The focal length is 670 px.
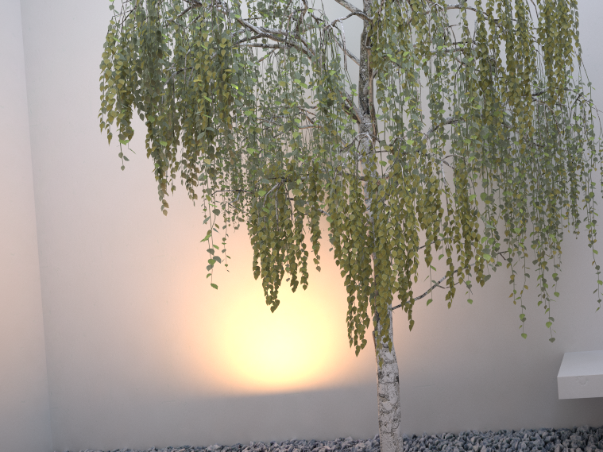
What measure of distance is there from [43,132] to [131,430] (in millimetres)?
1924

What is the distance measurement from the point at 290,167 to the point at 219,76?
0.39 m

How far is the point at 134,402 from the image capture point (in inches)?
176

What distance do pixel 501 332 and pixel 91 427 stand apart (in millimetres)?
2612

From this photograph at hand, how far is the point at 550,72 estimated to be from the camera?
2.66m

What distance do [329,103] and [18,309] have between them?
9.28 feet

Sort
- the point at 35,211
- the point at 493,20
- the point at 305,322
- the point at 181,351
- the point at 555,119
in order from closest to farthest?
the point at 493,20, the point at 555,119, the point at 305,322, the point at 181,351, the point at 35,211

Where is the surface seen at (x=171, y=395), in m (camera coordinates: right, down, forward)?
(-0.74, 1.03, 4.38)

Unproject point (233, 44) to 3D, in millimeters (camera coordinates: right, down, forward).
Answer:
(-246, -659, 2659)

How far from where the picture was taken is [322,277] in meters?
4.00

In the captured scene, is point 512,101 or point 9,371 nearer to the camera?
point 512,101

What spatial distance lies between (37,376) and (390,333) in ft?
8.02

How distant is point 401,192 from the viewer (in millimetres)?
2186

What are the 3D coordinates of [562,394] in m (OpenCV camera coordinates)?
(1.14, 0.75, 2.76)

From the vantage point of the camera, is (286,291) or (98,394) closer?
(286,291)

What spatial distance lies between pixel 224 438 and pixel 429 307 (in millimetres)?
1476

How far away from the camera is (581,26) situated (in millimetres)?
3423

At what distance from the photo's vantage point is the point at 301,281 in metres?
2.48

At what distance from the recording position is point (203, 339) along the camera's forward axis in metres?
4.30

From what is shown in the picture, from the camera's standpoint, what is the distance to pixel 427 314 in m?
3.73

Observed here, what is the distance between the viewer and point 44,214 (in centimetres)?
477

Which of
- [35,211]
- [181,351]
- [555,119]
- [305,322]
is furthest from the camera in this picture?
[35,211]

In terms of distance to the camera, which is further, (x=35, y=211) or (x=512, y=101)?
(x=35, y=211)
